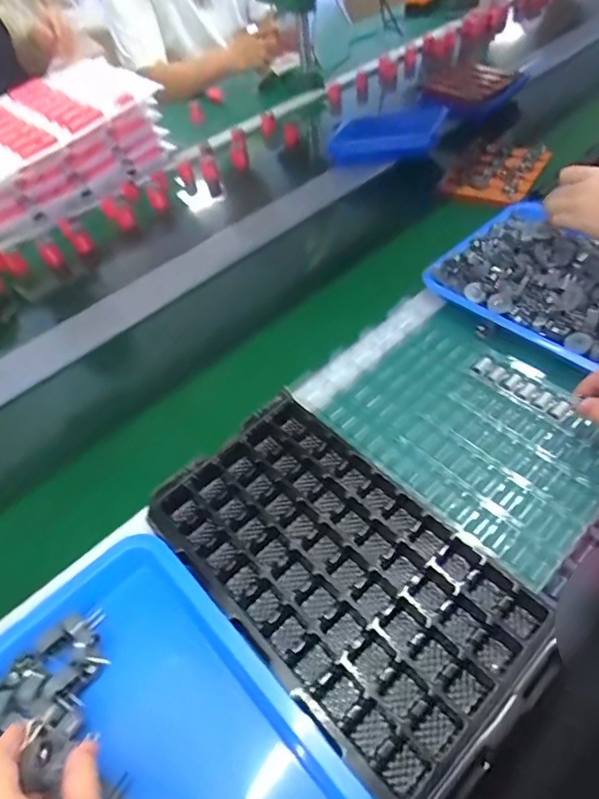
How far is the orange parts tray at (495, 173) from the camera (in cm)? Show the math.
Edges: (439, 189), (552, 154)
Real size ~ 21.6 cm
Size in pixels = sqrt((552 - 439)**2 + (189 - 154)**2) = 118 px
Focal length ~ 490 px
Distance from the camera = focal length * real size / size in pixels = 490 * 21.6 / 118 = 89.7 cm
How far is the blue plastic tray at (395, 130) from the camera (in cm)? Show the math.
Edges: (327, 148), (444, 124)
Real size ~ 25.3 cm
Size in pixels = sqrt((444 - 327)**2 + (148 - 124)**2) = 119 px
Distance from the camera = focal length * real size / size in pixels = 490 * 25.3 / 119 = 104.2 cm
